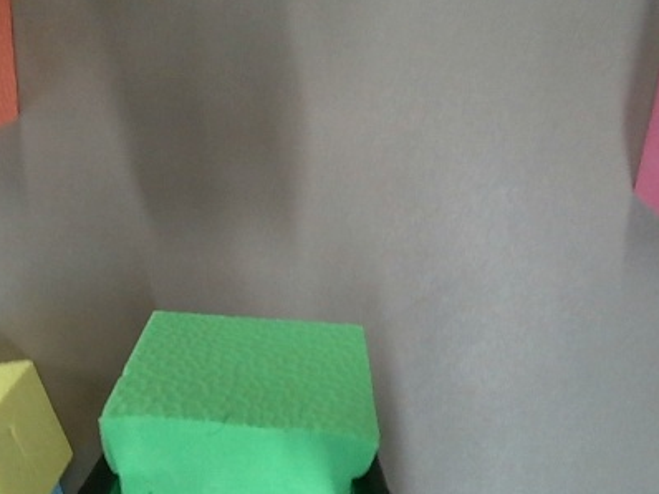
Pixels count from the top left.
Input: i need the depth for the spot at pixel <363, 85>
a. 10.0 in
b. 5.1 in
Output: a.
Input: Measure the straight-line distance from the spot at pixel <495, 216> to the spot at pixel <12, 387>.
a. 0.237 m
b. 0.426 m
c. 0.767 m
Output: a.
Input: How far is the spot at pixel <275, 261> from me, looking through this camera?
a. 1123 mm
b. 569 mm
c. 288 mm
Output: c.
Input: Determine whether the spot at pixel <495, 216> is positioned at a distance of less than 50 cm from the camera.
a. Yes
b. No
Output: a.
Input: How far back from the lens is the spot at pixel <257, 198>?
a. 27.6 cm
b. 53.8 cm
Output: a.
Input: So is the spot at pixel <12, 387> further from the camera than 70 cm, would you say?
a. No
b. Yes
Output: a.
